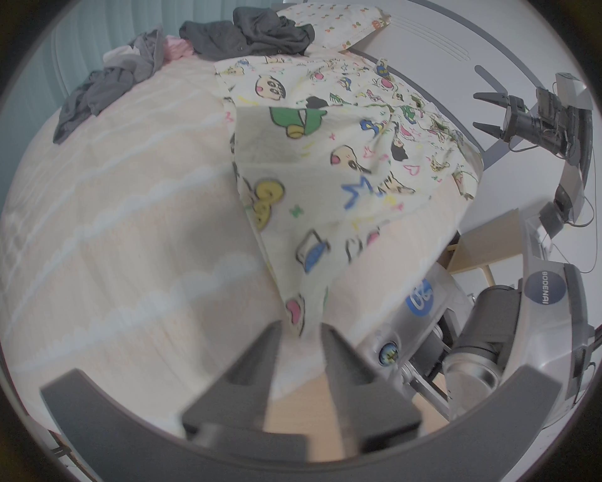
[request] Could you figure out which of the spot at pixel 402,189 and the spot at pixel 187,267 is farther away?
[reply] spot at pixel 402,189
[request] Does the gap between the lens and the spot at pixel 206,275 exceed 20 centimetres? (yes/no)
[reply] no
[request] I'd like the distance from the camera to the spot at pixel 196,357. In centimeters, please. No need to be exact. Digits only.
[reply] 7
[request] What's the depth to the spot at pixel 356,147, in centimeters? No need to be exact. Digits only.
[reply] 14
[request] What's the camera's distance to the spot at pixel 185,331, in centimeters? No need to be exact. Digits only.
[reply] 7
